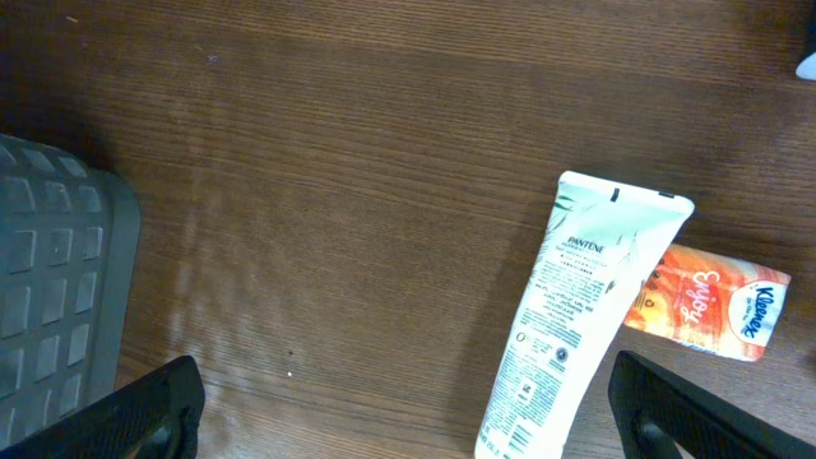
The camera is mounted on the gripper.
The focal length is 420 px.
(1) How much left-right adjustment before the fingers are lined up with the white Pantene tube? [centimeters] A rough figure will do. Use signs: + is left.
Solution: -12
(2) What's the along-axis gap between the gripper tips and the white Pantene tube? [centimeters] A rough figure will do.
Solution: 14
